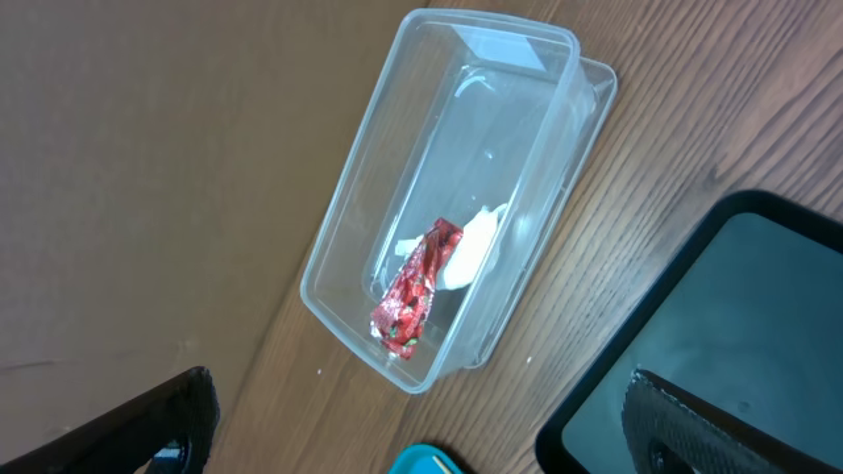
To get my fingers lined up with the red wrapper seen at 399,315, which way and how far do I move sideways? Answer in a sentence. The sideways correction needed to align the end effector with the red wrapper seen at 399,315 is 19 millimeters to the left.
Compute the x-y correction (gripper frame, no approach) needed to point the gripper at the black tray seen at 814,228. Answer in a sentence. The in-plane displacement from the gripper axis to the black tray seen at 814,228 amounts to 270 millimeters to the right and 45 millimeters down.
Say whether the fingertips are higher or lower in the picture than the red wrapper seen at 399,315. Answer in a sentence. The fingertips are lower in the picture.
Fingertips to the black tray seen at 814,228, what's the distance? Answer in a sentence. The black tray seen at 814,228 is located 336 millimeters from the end effector's fingertips.
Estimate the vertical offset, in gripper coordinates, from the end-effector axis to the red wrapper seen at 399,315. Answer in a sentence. In the gripper's own frame, the vertical correction needed to align with the red wrapper seen at 399,315 is 168 millimeters down.
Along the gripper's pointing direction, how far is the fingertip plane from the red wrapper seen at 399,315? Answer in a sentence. To be level with the red wrapper seen at 399,315, the gripper must still advance 268 millimeters.
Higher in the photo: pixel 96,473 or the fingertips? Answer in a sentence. The fingertips are higher in the photo.
